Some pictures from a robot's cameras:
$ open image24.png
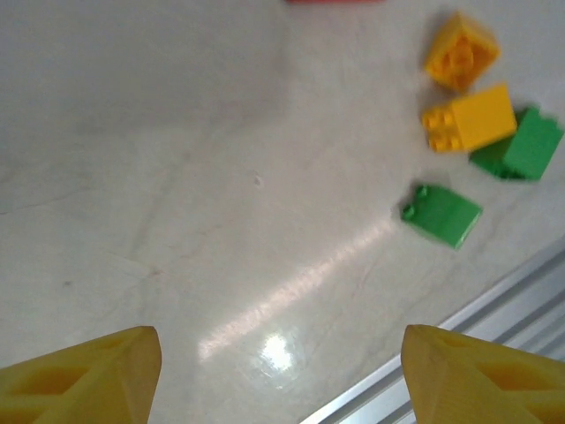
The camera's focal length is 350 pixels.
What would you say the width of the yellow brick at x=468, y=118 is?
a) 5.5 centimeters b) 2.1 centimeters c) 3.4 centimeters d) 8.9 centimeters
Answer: c
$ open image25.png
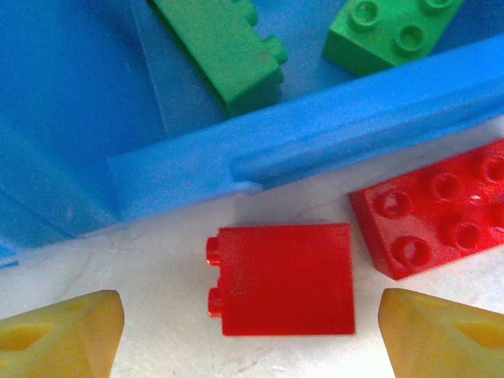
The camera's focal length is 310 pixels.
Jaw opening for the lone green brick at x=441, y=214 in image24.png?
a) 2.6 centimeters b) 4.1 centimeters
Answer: b
